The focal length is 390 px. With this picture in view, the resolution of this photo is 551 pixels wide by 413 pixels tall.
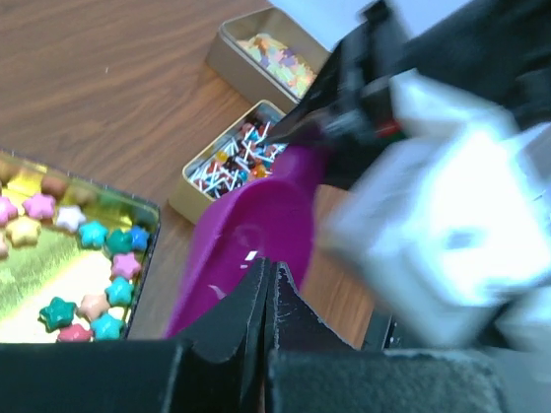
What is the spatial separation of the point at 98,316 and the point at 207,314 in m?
0.253

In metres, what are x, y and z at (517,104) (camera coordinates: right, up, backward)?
(0.088, 0.037, -0.135)

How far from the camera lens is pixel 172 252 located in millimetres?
379

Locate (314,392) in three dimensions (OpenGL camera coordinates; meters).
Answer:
(0.003, -0.015, -0.030)

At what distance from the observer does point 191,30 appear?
0.593m

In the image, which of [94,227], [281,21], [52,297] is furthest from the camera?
[281,21]

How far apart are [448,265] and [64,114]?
424mm

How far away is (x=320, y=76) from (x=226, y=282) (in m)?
0.121

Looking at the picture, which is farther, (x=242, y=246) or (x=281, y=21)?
(x=281, y=21)

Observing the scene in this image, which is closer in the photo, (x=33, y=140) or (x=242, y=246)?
(x=242, y=246)

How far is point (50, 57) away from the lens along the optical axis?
17.11 inches

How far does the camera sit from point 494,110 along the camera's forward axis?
13.7 cm

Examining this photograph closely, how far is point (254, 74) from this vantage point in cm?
53.7

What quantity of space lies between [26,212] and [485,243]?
347 millimetres

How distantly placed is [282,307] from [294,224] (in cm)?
10.2

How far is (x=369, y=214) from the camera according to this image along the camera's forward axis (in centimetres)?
8.8

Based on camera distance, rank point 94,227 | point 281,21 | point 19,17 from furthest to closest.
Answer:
point 281,21 > point 19,17 > point 94,227

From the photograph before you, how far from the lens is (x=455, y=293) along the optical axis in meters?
0.087

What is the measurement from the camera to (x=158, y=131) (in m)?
0.453

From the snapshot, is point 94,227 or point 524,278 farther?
point 94,227

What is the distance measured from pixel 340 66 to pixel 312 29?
2.343ft

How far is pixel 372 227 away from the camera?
85mm

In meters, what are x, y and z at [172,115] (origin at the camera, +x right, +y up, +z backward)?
(-0.126, 0.112, -0.478)
